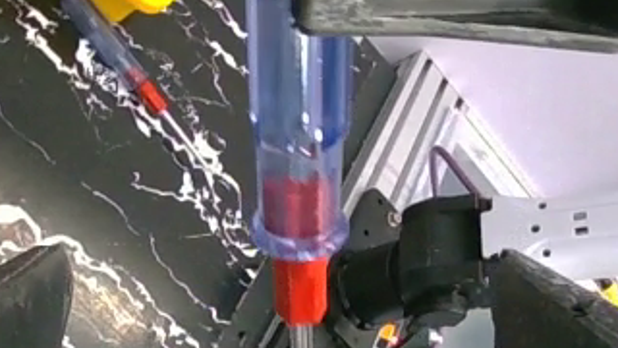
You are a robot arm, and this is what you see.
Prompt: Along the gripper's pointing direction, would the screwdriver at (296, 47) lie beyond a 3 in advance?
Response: No.

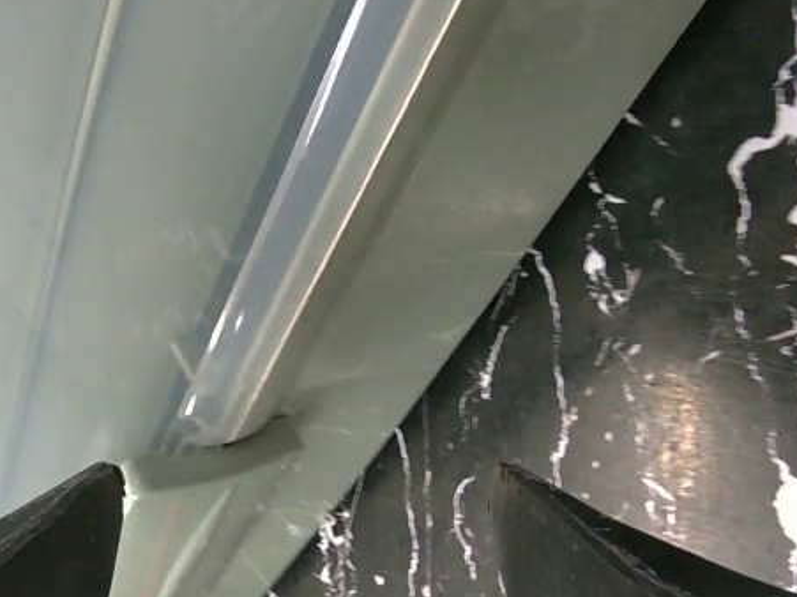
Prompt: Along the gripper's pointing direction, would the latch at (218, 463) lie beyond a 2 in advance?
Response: No.

